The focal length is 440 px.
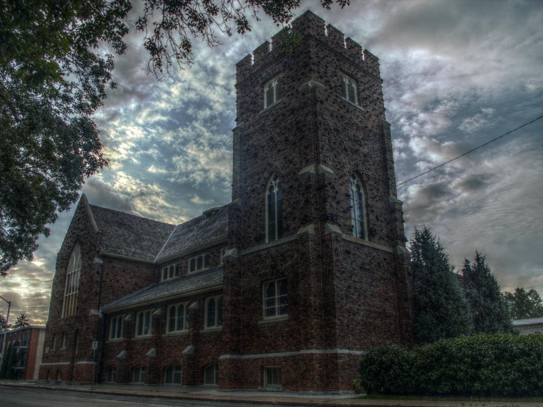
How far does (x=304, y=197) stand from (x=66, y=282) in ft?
87.2

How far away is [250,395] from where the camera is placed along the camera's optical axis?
17.1 meters

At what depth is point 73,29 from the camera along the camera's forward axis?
11588 millimetres

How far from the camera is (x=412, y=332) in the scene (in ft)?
65.1

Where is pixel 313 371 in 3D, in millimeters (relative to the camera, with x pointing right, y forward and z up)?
(1588, 16632, -6328)

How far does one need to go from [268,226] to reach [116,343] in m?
16.4

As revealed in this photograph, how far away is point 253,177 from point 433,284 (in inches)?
397

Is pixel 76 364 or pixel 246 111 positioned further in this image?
pixel 76 364

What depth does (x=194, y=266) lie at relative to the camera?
1214 inches

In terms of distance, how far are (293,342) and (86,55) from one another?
12908mm

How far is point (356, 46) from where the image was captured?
2461 centimetres

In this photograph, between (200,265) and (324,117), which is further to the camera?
(200,265)

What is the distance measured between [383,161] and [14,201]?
17.1m

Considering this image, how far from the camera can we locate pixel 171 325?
87.1ft

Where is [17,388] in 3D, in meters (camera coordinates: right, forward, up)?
(-17.64, 31.11, -12.89)

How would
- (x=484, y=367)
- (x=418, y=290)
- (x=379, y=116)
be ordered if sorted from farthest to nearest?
(x=379, y=116), (x=418, y=290), (x=484, y=367)

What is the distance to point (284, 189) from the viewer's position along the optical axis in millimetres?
20602

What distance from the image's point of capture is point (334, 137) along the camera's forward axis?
2087 cm

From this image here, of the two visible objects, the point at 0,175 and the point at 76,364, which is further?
the point at 76,364

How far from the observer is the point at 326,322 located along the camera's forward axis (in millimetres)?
17528

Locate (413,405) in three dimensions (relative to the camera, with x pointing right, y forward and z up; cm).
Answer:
(378, 1176, -538)

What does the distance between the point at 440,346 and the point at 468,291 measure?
11848 millimetres

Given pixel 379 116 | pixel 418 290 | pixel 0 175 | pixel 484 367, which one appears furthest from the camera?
pixel 379 116
